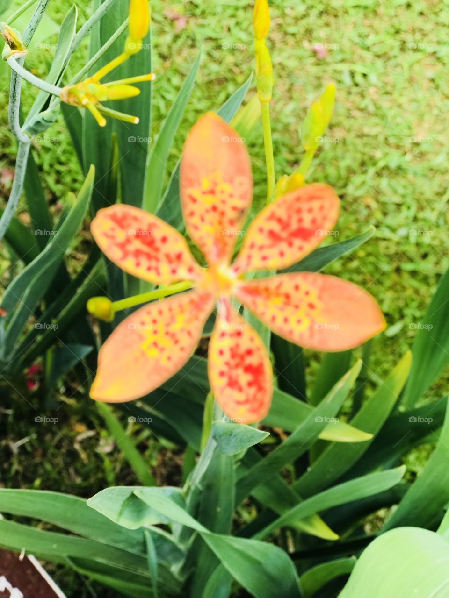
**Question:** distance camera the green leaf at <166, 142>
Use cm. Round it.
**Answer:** About 22 centimeters.

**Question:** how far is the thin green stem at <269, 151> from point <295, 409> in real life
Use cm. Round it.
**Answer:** They're about 9 centimeters apart.

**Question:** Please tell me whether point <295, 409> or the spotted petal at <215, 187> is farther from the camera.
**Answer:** That's point <295, 409>.

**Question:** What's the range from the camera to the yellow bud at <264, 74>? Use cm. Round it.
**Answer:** It's 15 centimeters away.

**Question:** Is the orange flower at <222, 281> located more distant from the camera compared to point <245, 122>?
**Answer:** No.

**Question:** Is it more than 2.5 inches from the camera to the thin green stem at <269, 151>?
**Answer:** Yes.

